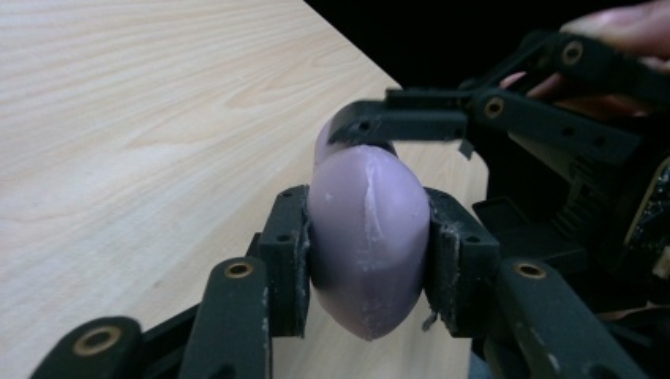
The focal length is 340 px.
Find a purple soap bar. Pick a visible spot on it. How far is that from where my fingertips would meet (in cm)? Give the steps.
Where the fingertips would meet: pixel (366, 209), depth ≈ 11.2 cm
Purple soap bar: pixel (367, 237), depth ≈ 7.7 cm
Ahead = object depth - fingertip depth = 7.7 - 11.2 = -3.5 cm
Right of the fingertips ≈ -0.3 cm
Down from the fingertips ≈ 0.4 cm
Distance = √(ahead² + right² + down²) = √((-3.5)² + (-0.3)² + 0.4²) = 3.5 cm
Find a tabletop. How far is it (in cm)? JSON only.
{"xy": [143, 135], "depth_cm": 20.8}
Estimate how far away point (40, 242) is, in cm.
14.8
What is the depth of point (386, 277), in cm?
7.9
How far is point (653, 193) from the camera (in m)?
0.099
